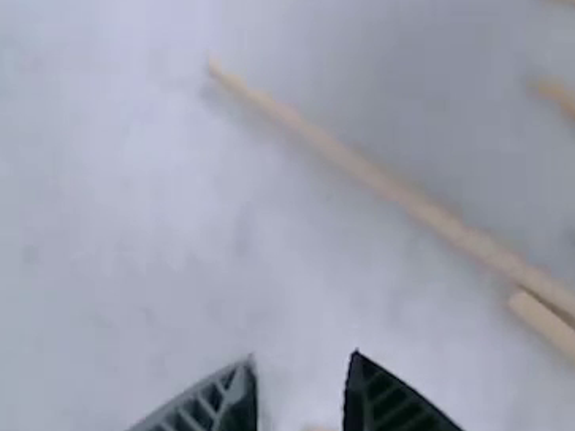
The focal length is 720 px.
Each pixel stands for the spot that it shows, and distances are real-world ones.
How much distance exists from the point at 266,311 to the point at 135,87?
6.3 cm

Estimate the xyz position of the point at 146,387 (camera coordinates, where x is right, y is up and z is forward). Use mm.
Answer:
(-33, -40, 166)

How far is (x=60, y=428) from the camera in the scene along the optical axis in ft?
0.551

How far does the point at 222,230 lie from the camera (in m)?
0.169

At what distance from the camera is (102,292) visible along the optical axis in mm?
171

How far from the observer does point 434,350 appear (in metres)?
0.157

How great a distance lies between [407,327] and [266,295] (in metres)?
0.033

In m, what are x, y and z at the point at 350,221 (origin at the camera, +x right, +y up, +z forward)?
(0.014, -0.001, 0.165)

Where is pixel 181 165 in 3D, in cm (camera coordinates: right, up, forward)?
(-2.5, 1.2, 17.2)

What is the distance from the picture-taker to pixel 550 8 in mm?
167

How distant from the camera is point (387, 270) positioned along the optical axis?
16.2cm

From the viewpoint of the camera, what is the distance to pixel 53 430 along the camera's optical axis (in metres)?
0.168

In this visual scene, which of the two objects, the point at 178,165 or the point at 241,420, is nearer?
the point at 241,420

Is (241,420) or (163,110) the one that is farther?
(163,110)

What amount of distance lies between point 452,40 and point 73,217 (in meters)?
0.099

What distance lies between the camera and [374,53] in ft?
0.559

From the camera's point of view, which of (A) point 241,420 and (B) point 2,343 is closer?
(A) point 241,420

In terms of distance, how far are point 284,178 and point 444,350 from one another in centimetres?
5.3

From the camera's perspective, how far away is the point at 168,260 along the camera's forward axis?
6.67 inches
